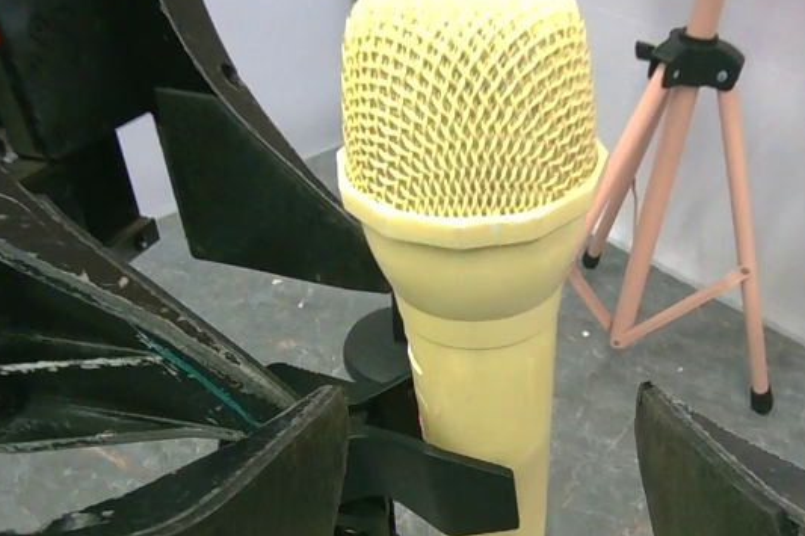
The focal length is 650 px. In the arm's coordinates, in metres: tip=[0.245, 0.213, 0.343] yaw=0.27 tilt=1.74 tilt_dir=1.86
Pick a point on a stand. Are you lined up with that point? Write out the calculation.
Stand: pixel (695, 58)
Spot straight below the gripper: (491, 397)
Error right in the picture ≈ 0.131 m
Error up in the picture ≈ 0.329 m
Picture right, in the arm's axes = (cos(yaw), sin(yaw)) = (cos(0.27), sin(0.27)) = (0.964, 0.267)
Picture up, in the arm's axes = (-sin(yaw), cos(yaw)) = (-0.267, 0.964)
Move = error right · picture right + error up · picture up = 0.131 · (0.964, 0.267) + 0.329 · (-0.267, 0.964) = (0.038, 0.352) m
Target = tip + move = (0.245, 0.213) + (0.038, 0.352) = (0.283, 0.565) m
Length of the move = √(0.038² + 0.352²) = 0.354 m
Lined up (within 0.02 m)? 0.354 ≥ 0.02, so no
